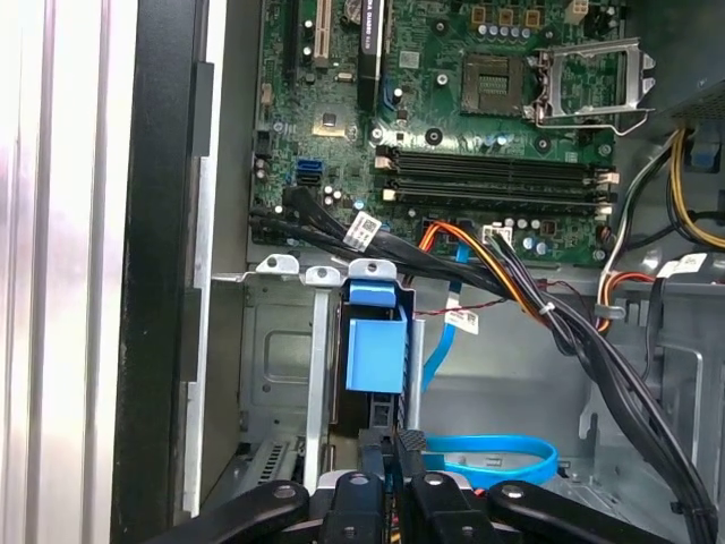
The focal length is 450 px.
Of the two, the metal drive cage near (278,375) and the disk near (374,355), the one nearest the camera is the disk.
The camera is separated from point (569,62) by 0.304 m.
The estimated depth of point (171,342) from the camera is 0.146 m.
From the viewpoint of this photo, point (614,201) is 0.289 m away.
The estimated depth of point (631,224) from the camera is 0.315 m.
